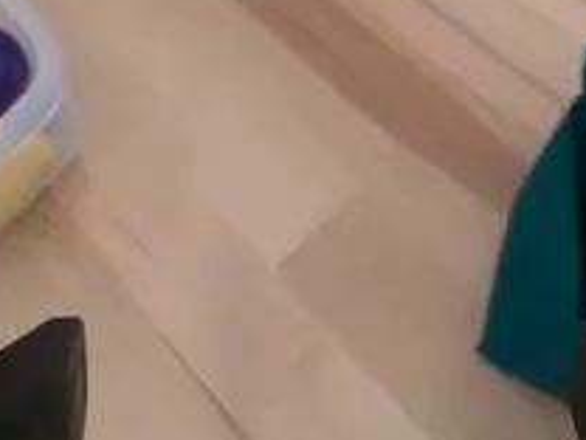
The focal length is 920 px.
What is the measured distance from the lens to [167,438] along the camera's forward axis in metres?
0.333

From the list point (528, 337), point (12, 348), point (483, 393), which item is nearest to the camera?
point (12, 348)

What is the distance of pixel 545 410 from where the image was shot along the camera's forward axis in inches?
12.06

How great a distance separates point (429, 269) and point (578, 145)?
71mm

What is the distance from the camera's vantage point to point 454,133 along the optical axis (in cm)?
34.4

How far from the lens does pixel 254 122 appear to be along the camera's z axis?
36.6 cm

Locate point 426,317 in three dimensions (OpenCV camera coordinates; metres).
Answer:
(0.047, 0.034, 0.326)

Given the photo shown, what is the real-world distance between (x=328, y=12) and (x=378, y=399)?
15.7cm

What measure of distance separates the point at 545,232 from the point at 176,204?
14.5cm

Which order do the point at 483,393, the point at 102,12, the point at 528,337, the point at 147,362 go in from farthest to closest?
1. the point at 102,12
2. the point at 147,362
3. the point at 483,393
4. the point at 528,337

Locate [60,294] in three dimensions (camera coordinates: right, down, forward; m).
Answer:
(-0.093, 0.030, 0.362)

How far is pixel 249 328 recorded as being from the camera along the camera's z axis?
1.114ft

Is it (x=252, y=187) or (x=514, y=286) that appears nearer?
(x=514, y=286)

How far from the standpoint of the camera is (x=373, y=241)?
339mm

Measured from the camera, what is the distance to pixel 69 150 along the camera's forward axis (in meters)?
0.368

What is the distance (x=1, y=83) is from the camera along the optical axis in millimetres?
366

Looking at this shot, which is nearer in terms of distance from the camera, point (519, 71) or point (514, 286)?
point (514, 286)

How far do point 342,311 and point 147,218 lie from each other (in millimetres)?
88

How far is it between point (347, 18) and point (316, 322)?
0.410 ft

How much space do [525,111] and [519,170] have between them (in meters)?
0.023

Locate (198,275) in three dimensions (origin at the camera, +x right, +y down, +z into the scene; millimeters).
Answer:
(-37, 21, 351)

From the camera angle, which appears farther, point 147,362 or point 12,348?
point 147,362

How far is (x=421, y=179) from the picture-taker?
34.2 cm
